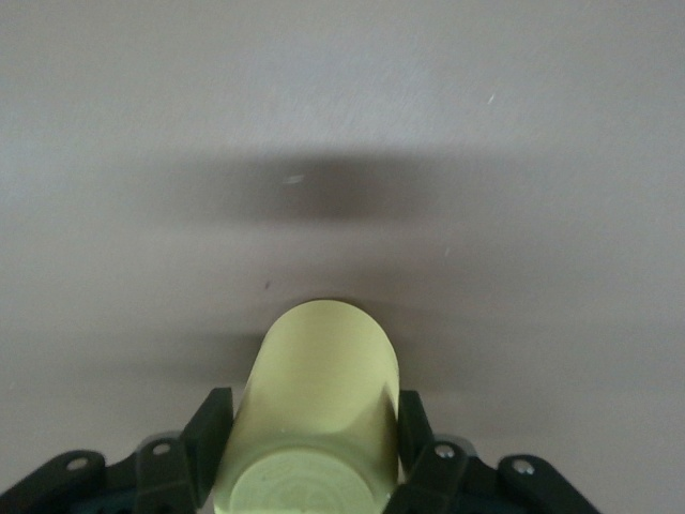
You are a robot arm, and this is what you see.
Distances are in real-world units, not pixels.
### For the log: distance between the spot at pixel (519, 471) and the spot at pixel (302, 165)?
About 14.2 cm, straight-line.

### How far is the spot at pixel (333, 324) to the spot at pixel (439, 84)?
11.2 cm or so.

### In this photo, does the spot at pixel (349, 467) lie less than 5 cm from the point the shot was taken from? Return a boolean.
false

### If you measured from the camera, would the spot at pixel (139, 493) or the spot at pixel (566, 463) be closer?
The spot at pixel (139, 493) is closer to the camera.

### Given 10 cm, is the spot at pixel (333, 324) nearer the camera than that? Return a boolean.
false

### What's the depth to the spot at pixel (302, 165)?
Approximately 18.7 cm.

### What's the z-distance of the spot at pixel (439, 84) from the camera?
17.8 cm or so.

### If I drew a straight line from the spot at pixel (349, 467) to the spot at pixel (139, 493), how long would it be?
Around 5.2 cm, point to point.

